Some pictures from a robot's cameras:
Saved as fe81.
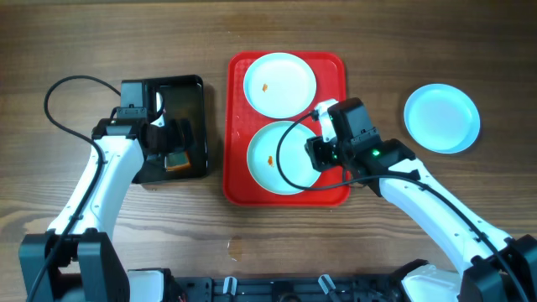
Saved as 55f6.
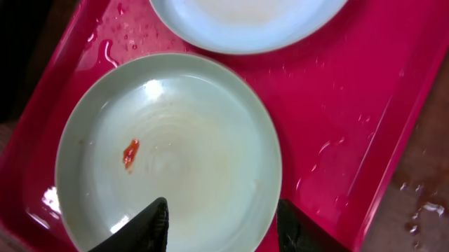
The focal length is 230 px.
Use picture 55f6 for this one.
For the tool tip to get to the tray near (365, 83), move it 113 mm right, 27 mm up and 106 mm forward.
